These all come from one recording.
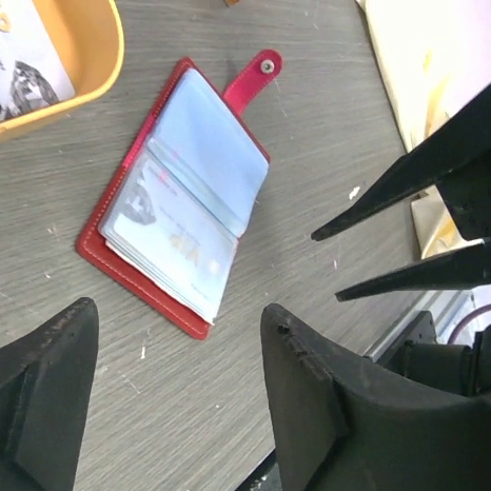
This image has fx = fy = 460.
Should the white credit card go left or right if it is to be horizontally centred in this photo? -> right
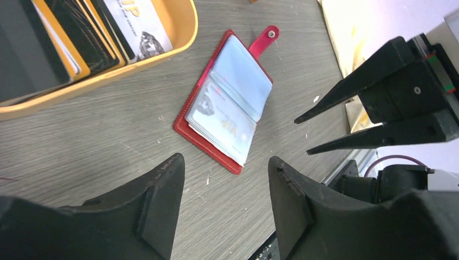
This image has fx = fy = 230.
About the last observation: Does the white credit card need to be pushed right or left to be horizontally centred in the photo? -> right
